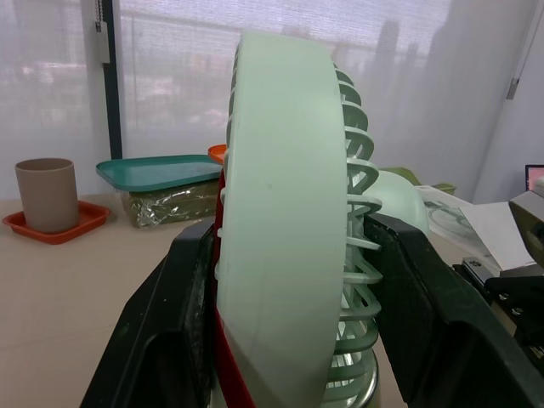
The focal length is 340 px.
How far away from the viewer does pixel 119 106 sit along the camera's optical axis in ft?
2.313

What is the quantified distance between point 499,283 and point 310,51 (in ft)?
0.521

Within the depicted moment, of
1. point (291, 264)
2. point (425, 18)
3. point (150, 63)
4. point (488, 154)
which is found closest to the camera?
point (291, 264)

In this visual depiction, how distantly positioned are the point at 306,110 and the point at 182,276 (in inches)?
1.71

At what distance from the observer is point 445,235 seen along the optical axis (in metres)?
0.636

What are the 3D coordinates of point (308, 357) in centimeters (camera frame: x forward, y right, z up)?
(6.3, 0.7, -2.9)

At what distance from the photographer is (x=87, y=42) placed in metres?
0.634

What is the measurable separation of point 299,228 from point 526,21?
56.35 inches

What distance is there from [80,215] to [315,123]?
0.564 meters

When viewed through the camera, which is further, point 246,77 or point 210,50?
point 210,50

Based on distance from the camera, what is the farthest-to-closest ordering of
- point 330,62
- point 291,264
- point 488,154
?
point 488,154
point 330,62
point 291,264

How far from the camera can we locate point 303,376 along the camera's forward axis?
63mm

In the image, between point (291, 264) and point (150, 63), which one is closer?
point (291, 264)

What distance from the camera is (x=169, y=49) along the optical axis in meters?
0.708

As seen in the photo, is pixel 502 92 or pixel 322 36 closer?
pixel 322 36

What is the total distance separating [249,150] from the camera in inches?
2.63

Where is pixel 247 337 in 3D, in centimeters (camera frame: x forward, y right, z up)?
(6.1, -0.5, -2.5)

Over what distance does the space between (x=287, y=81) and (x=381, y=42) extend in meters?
0.967

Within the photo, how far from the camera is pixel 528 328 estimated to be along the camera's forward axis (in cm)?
15.3

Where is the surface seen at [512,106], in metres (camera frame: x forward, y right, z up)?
(1.126, 0.818, 0.328)

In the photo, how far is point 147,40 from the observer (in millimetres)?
683

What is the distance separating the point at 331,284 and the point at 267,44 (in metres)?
0.062

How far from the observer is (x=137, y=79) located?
70.2cm
